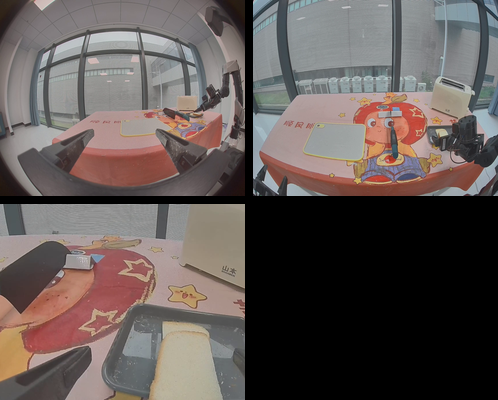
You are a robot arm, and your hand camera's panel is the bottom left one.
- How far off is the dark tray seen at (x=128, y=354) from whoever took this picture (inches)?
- 6.0in
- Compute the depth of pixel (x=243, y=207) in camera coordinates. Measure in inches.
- 6.0in
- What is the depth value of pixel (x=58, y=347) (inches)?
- 6.7in
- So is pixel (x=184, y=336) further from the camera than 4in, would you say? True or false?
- true
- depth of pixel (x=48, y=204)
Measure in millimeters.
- 1224mm
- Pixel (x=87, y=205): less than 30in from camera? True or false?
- false
